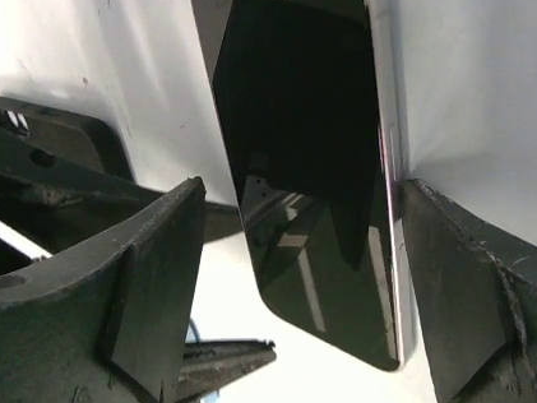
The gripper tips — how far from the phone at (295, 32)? The fingertips are 46 mm from the phone at (295, 32).
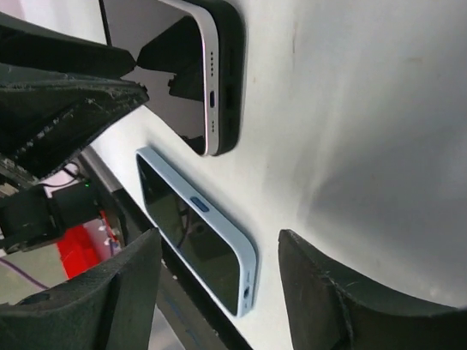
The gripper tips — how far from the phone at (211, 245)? The fingertips are 76 mm from the phone at (211, 245).
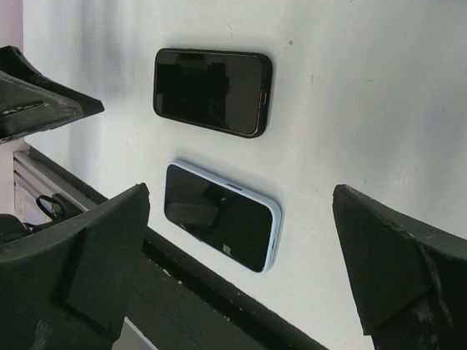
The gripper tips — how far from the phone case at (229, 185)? The fingertips are 168 mm from the phone case at (229, 185).
